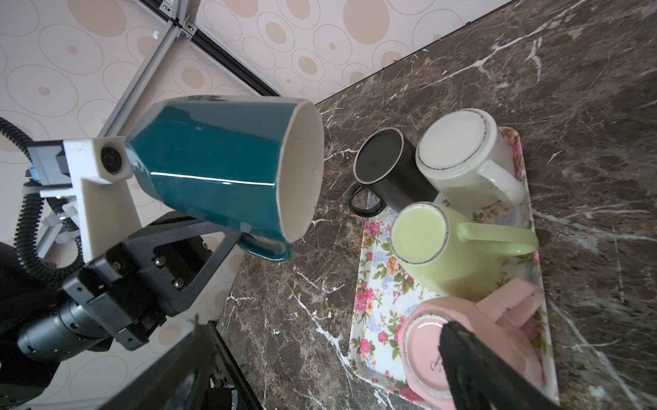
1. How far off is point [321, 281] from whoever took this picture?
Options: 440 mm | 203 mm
440 mm
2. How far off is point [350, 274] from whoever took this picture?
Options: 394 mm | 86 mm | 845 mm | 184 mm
394 mm
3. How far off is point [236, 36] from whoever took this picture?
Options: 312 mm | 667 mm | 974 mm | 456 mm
667 mm
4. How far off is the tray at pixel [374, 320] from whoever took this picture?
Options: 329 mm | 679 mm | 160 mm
329 mm
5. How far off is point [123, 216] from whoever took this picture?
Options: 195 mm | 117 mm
195 mm
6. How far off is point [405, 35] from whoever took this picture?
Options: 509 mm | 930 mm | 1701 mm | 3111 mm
509 mm
